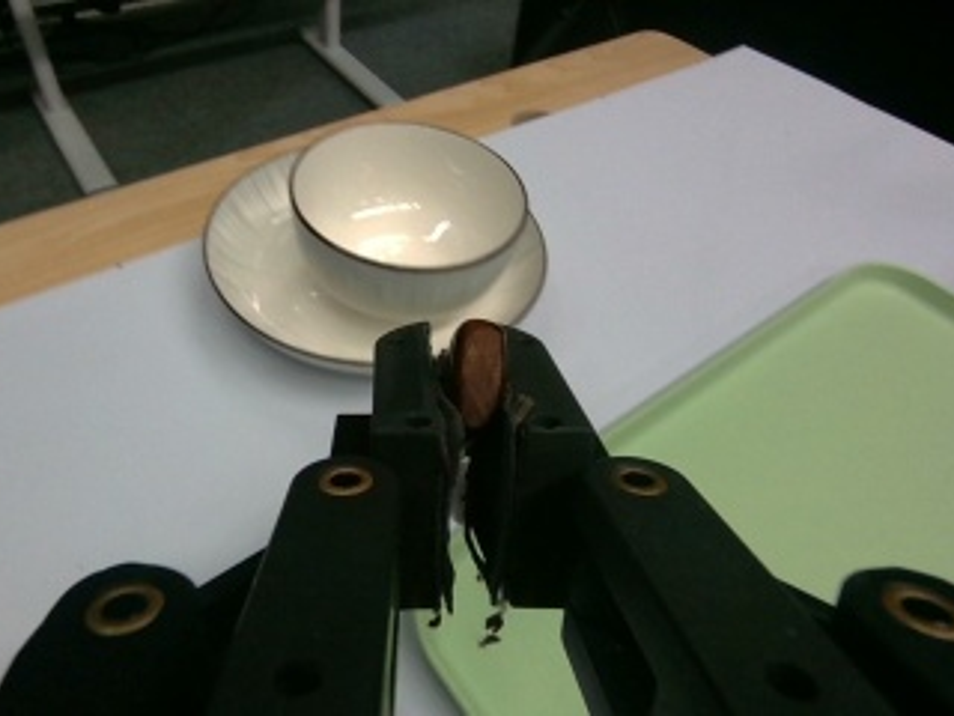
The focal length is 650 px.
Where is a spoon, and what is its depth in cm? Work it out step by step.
Location: (481, 365)
Edge pixels: (478, 320), (478, 428)
Apparent span = 428 − 320 = 108 px
Real span ≈ 1.6 cm
Depth = focal length × real span ÷ apparent span = 650 × 1.6 ÷ 108 = 9.6 cm
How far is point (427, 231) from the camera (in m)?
0.345
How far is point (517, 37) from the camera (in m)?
1.567
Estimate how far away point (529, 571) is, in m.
0.084
